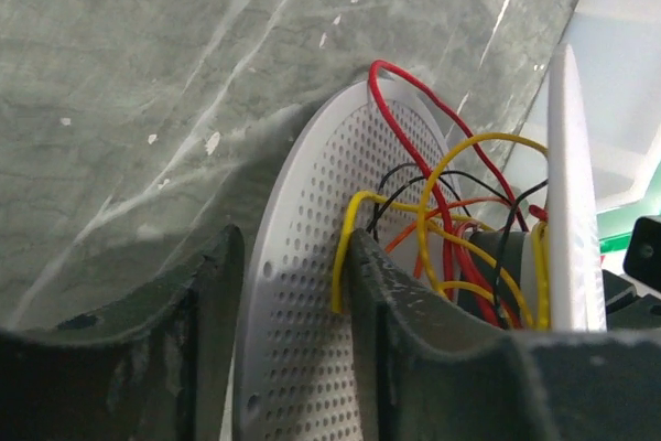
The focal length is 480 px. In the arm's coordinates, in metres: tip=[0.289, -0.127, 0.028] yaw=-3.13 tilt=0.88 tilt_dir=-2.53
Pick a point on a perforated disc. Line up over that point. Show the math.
Perforated disc: at (293, 357)
Where the gripper would land: (294, 235)
Offset right in the image ≈ -0.019 m
Offset up in the image ≈ -0.024 m
Image right, in the arm's axes = (cos(yaw), sin(yaw)) = (cos(-3.13), sin(-3.13)) = (-1.000, -0.012)
Image up, in the arm's axes = (-sin(yaw), cos(yaw)) = (0.012, -1.000)
Move = offset right × image right + offset up × image up = -0.019 × (-1.000, -0.012) + (-0.024) × (0.012, -1.000) = (0.019, 0.024) m
Target = tip + move = (0.289, -0.127) + (0.019, 0.024) = (0.308, -0.103) m
Length of the move = √(0.019² + 0.024²) = 0.031 m
Lined up already (within 0.02 m)? 0.031 ≥ 0.02, so no
